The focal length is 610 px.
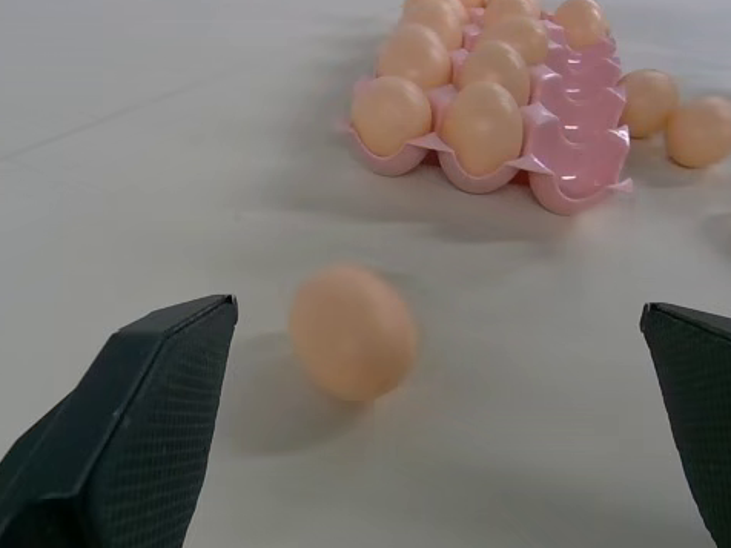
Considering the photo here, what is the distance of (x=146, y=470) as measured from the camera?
68 mm

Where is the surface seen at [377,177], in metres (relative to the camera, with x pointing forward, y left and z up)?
(0.281, -0.006, 0.045)

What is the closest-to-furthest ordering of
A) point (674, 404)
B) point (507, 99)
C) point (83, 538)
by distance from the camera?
1. point (83, 538)
2. point (674, 404)
3. point (507, 99)

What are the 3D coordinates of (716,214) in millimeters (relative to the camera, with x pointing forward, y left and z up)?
(276, -166, 28)

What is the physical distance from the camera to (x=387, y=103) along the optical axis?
26.3cm

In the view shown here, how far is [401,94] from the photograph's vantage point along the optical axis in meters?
0.264

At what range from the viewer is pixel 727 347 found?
0.076 meters

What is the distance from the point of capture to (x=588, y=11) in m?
0.340

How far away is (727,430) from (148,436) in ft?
0.233

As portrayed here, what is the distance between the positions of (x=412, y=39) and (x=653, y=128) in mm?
140

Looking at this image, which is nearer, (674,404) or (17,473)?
(17,473)

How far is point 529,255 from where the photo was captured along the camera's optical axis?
24.5cm

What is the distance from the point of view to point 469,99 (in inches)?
9.90

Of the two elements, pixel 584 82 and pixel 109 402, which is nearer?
pixel 109 402

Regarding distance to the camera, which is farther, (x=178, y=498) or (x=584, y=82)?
(x=584, y=82)

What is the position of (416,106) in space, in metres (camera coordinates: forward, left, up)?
(0.264, -0.023, 0.073)

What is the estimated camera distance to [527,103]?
270mm

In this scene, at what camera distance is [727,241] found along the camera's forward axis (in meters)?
0.260

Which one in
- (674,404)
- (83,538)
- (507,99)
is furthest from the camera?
(507,99)

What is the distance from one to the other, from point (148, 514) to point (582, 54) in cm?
31.4

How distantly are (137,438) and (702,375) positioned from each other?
0.073 meters

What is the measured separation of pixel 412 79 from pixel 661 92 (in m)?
0.136

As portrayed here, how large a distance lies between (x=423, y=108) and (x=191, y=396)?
0.689ft
